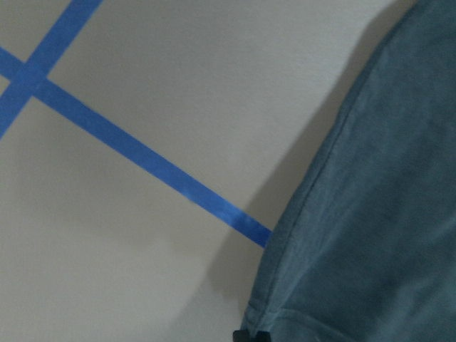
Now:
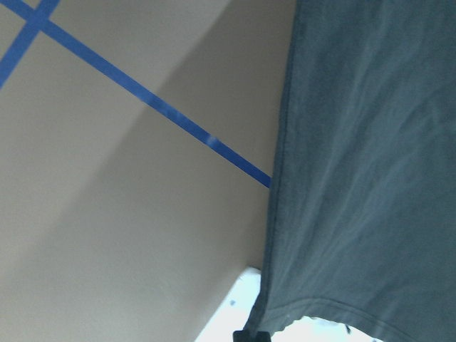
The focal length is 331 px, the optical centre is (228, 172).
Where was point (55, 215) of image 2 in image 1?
out of view
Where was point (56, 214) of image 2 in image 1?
out of view
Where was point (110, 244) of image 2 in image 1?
out of view
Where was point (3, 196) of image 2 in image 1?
out of view
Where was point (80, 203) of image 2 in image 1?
out of view
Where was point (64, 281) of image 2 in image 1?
out of view
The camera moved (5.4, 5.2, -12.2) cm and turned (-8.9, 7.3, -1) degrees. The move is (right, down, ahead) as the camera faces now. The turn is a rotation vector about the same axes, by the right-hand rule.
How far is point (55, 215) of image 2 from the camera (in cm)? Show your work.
Match in image 1: out of view, so can't triangulate
Estimated depth: about 28.8 cm
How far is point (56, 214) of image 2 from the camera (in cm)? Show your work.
Match in image 1: out of view, so can't triangulate
Estimated depth: about 28.7 cm
